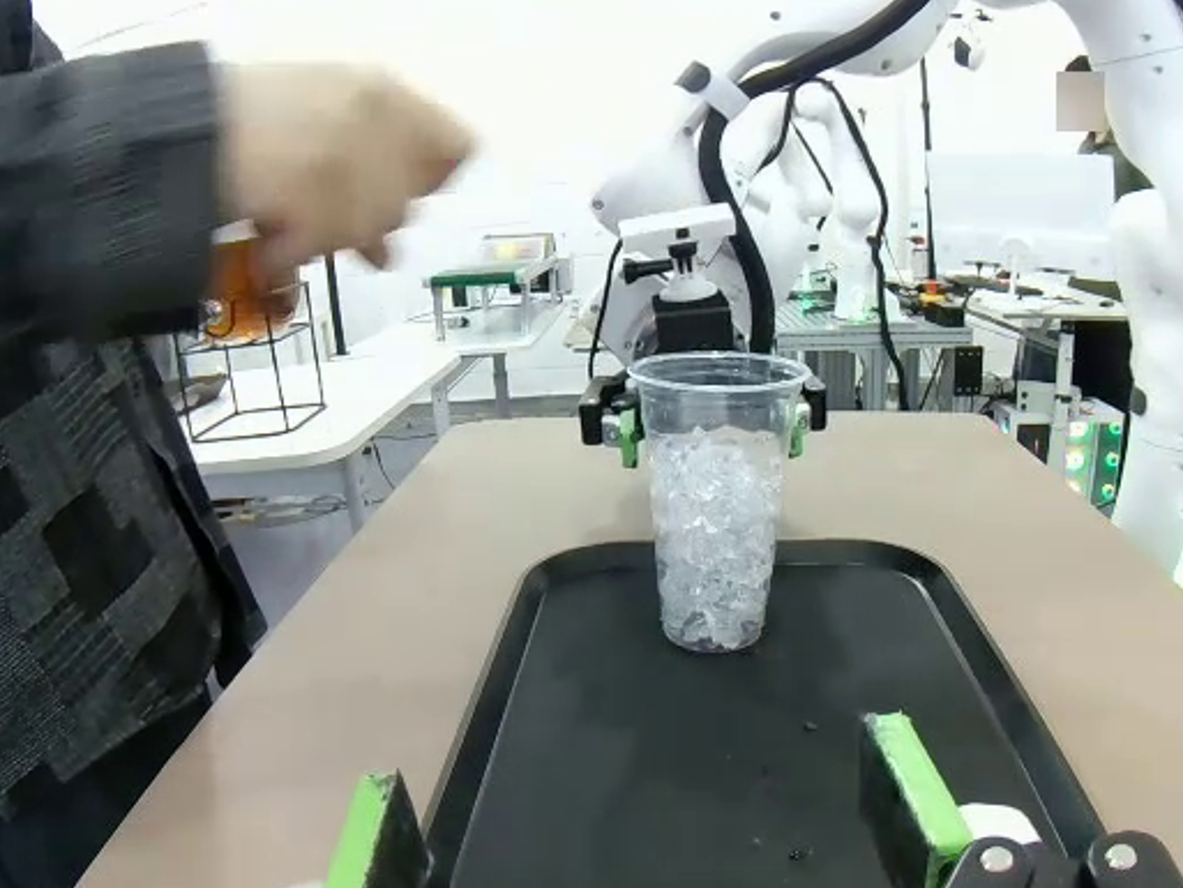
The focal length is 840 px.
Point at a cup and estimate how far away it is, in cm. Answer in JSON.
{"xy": [720, 411], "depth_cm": 37.9}
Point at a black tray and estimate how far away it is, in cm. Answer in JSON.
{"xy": [646, 826], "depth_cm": 32.3}
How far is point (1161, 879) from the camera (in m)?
0.082
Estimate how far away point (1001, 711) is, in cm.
36.7
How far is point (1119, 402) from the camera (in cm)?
256.2
